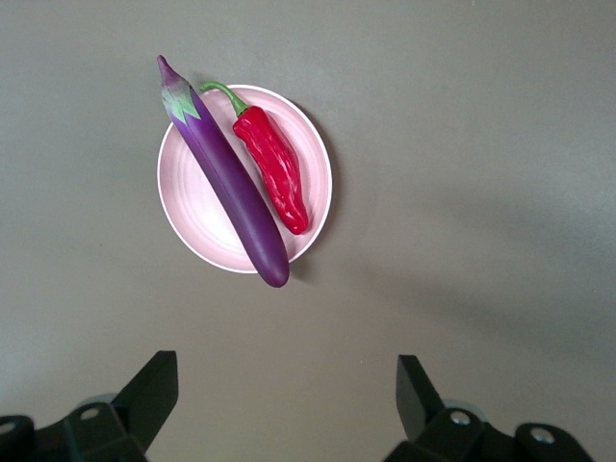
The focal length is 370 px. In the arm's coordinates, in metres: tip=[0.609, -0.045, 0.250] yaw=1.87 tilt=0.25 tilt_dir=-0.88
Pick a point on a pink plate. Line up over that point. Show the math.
Pink plate: at (197, 217)
Spot straight below the gripper: (355, 249)
Error right in the image ≈ -0.183 m
Error up in the image ≈ 0.035 m
Image right, in the arm's axes = (cos(yaw), sin(yaw)) = (cos(1.87), sin(1.87)) = (-0.295, 0.956)
Image up, in the arm's axes = (-sin(yaw), cos(yaw)) = (-0.956, -0.295)
Move = error right × image right + error up × image up = -0.183 × (-0.295, 0.956) + 0.035 × (-0.956, -0.295) = (0.021, -0.185) m
Goal = tip + move = (0.609, -0.045) + (0.021, -0.185) = (0.630, -0.230) m
Distance to move = √(0.021² + (-0.185)²) = 0.186 m
Already lined up (within 0.02 m)? 0.186 ≥ 0.02, so no
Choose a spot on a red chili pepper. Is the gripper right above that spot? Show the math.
Red chili pepper: at (270, 148)
Spot straight below the gripper: (355, 249)
Error right in the image ≈ -0.077 m
Error up in the image ≈ 0.107 m
Image right, in the arm's axes = (cos(yaw), sin(yaw)) = (cos(1.87), sin(1.87)) = (-0.295, 0.956)
Image up, in the arm's axes = (-sin(yaw), cos(yaw)) = (-0.956, -0.295)
Move = error right × image right + error up × image up = -0.077 × (-0.295, 0.956) + 0.107 × (-0.956, -0.295) = (-0.080, -0.105) m
Goal = tip + move = (0.609, -0.045) + (-0.080, -0.105) = (0.529, -0.150) m
Distance to move = √((-0.080)² + (-0.105)²) = 0.132 m
Lined up (within 0.02 m)? 0.132 ≥ 0.02, so no
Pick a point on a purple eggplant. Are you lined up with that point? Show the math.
Purple eggplant: at (232, 183)
Spot straight below the gripper: (355, 249)
Error right in the image ≈ -0.114 m
Error up in the image ≈ 0.076 m
Image right, in the arm's axes = (cos(yaw), sin(yaw)) = (cos(1.87), sin(1.87)) = (-0.295, 0.956)
Image up, in the arm's axes = (-sin(yaw), cos(yaw)) = (-0.956, -0.295)
Move = error right × image right + error up × image up = -0.114 × (-0.295, 0.956) + 0.076 × (-0.956, -0.295) = (-0.039, -0.131) m
Goal = tip + move = (0.609, -0.045) + (-0.039, -0.131) = (0.570, -0.176) m
Distance to move = √((-0.039)² + (-0.131)²) = 0.137 m
Lined up (within 0.02 m)? 0.137 ≥ 0.02, so no
